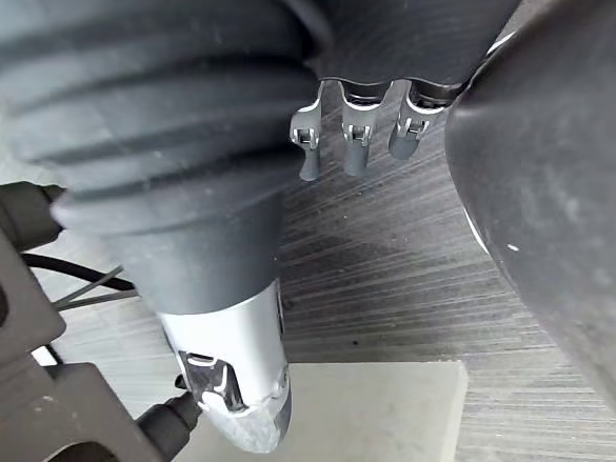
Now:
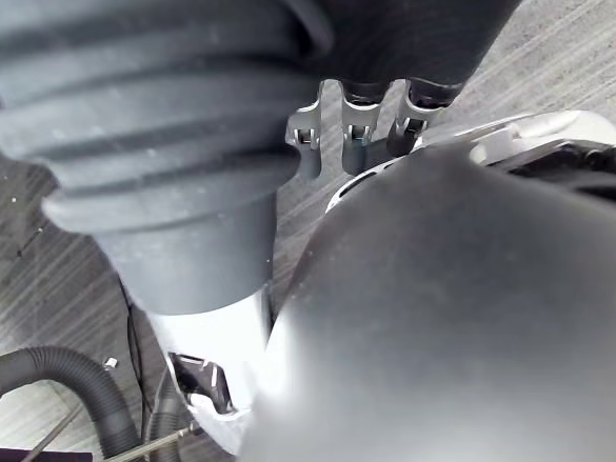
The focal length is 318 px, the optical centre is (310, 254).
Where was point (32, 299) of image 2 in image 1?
hidden
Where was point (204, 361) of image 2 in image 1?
on the gripper
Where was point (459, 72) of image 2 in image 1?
on the gripper
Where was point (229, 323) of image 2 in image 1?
on the gripper
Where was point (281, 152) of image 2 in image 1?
on the gripper
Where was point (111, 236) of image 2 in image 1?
on the gripper
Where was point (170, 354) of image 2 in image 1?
on the gripper
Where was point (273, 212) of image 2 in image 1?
on the gripper
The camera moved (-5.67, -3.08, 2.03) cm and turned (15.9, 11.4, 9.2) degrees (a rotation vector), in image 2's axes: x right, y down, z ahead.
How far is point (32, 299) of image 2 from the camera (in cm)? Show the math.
Same point in image 1: hidden, so can't triangulate
Depth by eye ≈ 89.3 cm
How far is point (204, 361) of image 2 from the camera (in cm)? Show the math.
Same point in image 1: it moves with the camera, so can't triangulate
Depth by eye ≈ 6.0 cm
